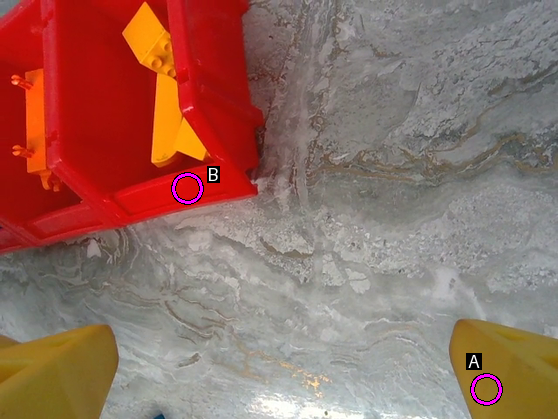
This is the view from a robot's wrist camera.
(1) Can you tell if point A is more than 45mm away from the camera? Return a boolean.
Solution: true
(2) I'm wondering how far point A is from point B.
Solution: The vector from point B to point A has a length of 183mm.
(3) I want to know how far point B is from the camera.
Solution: From where the picture was taken, point B is about 217mm away.
